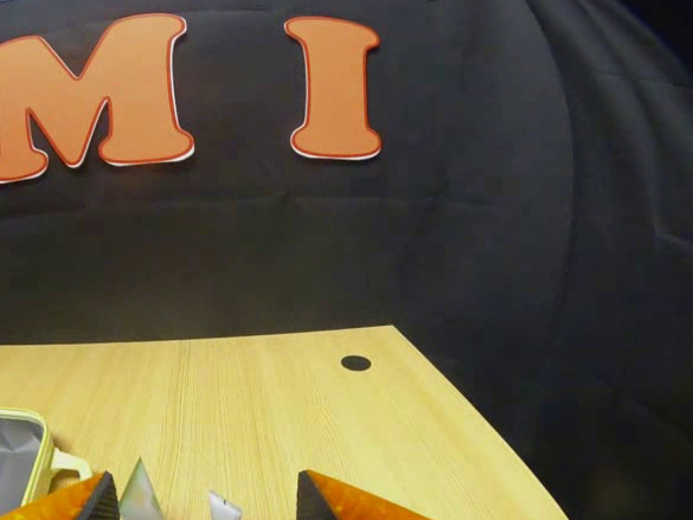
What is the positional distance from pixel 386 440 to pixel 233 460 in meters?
0.209

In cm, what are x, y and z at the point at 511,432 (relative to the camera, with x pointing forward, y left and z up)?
(87.6, -47.6, -45.1)

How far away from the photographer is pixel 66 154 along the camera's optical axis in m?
0.464

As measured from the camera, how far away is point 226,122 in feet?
1.748

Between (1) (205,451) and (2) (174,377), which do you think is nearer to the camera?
(1) (205,451)

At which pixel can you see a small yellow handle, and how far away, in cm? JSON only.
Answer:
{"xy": [69, 463], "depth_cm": 27.5}

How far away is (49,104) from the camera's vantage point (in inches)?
16.65

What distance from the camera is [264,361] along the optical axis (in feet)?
2.107

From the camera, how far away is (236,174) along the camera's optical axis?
0.572 meters

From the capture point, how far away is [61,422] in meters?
0.388

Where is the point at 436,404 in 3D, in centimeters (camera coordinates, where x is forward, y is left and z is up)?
(58.3, -15.9, -24.4)

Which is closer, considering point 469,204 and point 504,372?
point 469,204

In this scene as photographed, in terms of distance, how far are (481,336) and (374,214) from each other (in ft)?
1.435

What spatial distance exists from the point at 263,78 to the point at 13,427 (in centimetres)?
62.8

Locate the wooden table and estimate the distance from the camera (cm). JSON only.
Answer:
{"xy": [200, 396], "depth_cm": 51.8}

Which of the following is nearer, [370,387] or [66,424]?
[66,424]

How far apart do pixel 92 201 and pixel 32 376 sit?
36.2 cm

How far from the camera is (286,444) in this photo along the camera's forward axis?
44.7cm

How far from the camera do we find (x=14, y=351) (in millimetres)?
534

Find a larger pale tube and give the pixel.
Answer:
(147, 513)
